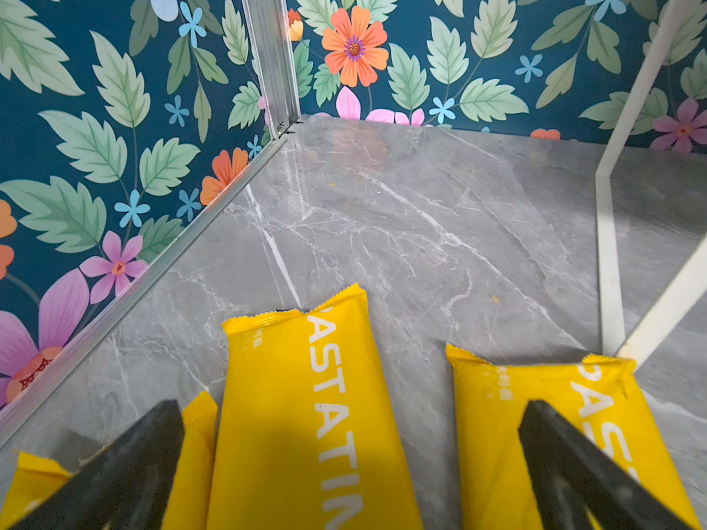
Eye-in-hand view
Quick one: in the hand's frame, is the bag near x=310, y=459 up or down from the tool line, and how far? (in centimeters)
It's 5.9 centimeters down.
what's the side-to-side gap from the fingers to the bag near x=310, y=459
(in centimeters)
Maybe 1.7 centimeters to the left.
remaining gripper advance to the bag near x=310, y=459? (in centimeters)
2.7 centimeters from the fingertips.
